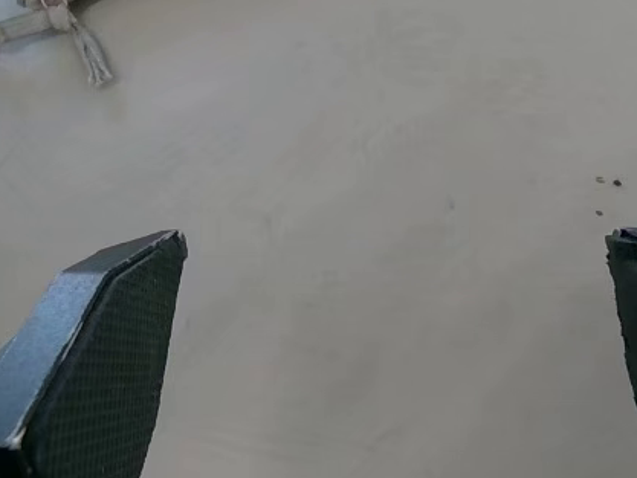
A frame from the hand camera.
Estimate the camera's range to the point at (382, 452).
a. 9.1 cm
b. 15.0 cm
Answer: b
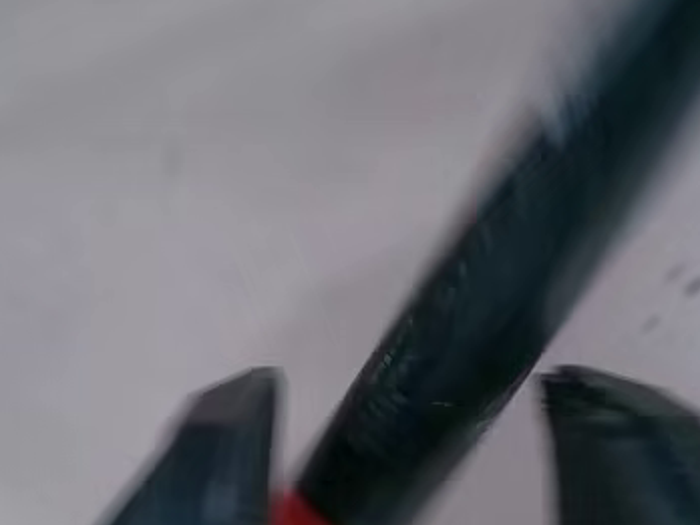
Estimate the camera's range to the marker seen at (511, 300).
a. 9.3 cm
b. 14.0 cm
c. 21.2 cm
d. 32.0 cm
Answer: a
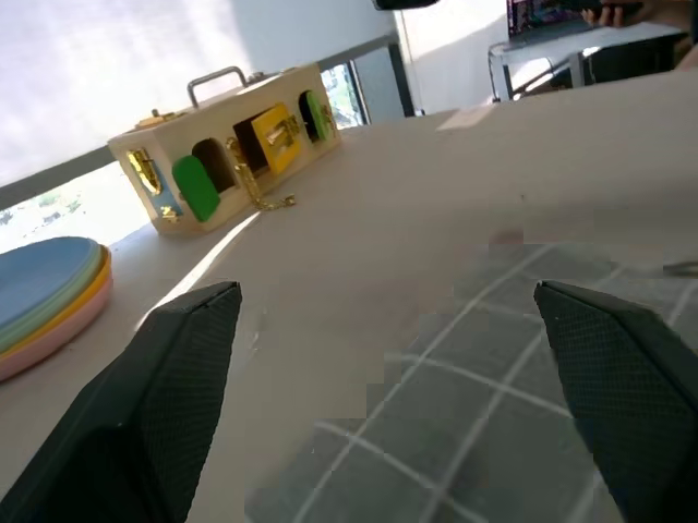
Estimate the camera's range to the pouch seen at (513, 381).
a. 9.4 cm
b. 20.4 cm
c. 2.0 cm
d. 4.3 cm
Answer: b
